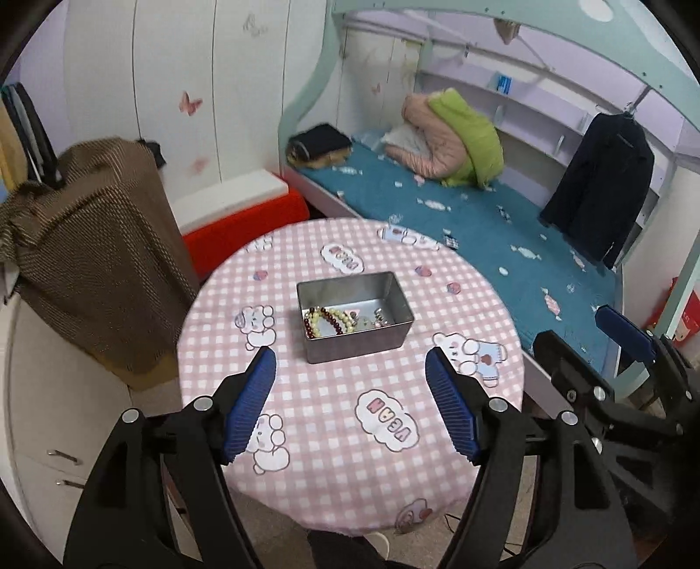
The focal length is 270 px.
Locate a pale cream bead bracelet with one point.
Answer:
(338,318)

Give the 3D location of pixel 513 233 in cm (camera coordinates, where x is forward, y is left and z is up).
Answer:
(114.4, -80.8, 23.8)

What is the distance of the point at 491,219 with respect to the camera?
1.208 metres

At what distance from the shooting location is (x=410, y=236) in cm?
56.8

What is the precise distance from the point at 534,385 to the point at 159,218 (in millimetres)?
1346

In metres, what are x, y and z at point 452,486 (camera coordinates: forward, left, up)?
(0.247, -0.128, -0.257)

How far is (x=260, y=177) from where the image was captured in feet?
4.387

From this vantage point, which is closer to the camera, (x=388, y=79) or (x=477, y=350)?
(x=477, y=350)

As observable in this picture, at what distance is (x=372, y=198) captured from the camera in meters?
1.198

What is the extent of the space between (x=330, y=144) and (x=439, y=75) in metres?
1.101

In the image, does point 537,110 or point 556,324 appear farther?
point 537,110

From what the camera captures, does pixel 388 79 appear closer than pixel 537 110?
No

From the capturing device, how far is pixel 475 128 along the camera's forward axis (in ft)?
3.999

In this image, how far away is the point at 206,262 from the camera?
3.815 ft

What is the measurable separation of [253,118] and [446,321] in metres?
1.395

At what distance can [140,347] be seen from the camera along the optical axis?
69.0 centimetres

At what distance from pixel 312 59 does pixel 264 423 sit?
5.431 feet

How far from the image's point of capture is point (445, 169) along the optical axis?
1.320 m
